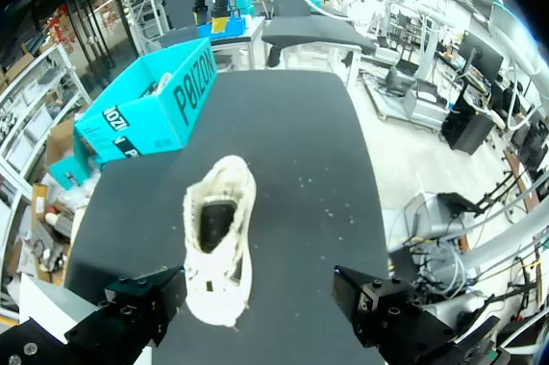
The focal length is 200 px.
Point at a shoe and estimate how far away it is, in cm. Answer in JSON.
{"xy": [219, 203], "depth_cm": 27.3}
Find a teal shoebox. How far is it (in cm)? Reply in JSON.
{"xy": [132, 121], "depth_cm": 35.0}
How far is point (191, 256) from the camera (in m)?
0.229
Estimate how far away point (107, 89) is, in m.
0.421
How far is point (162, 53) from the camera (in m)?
0.530
